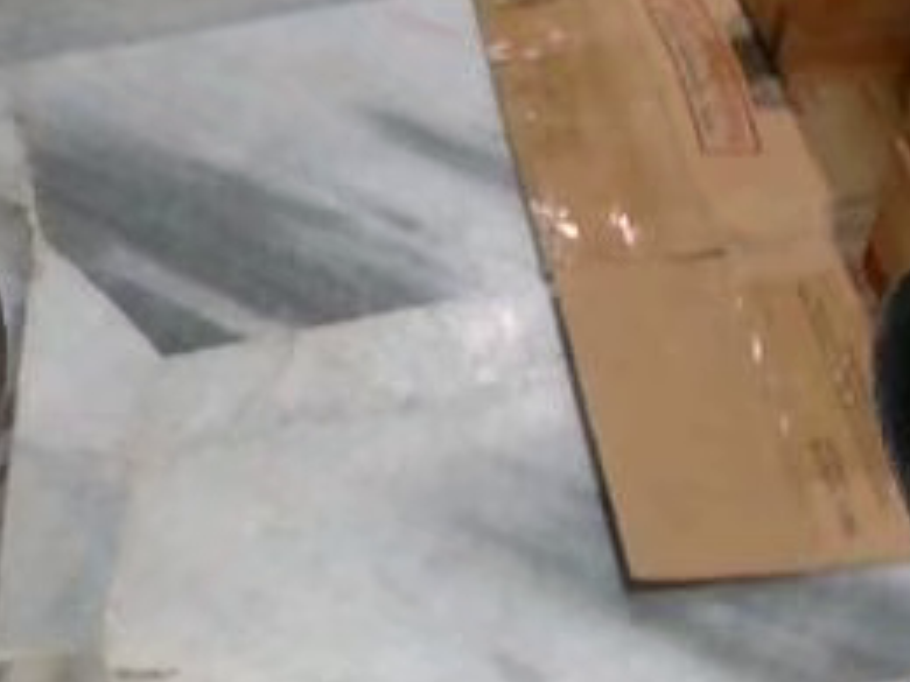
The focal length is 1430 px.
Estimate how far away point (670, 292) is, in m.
0.97
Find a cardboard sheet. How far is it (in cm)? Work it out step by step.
Location: (680, 190)
Opposite edges: (553, 288), (834, 213)
Size in the image = √((834 - 553)² + (288 - 213)²) = 291 px
Real size ≈ 20.9 cm
Distance from the camera = focal length × real size / size in the image = 1430 × 20.9 / 291 = 102.7 cm
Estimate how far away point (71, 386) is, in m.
0.96
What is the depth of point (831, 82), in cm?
106.9
